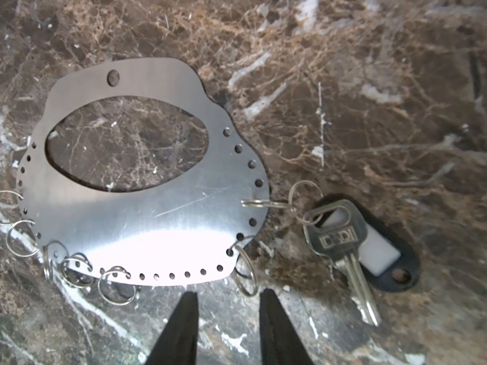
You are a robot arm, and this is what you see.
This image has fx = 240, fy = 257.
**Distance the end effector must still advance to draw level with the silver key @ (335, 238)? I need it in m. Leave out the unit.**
0.020

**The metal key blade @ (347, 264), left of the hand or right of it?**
right

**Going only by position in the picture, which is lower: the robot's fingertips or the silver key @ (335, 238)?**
the robot's fingertips

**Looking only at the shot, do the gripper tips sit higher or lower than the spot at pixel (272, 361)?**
higher

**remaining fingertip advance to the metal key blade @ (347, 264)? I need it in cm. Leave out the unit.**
1.4

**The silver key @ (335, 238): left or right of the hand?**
right

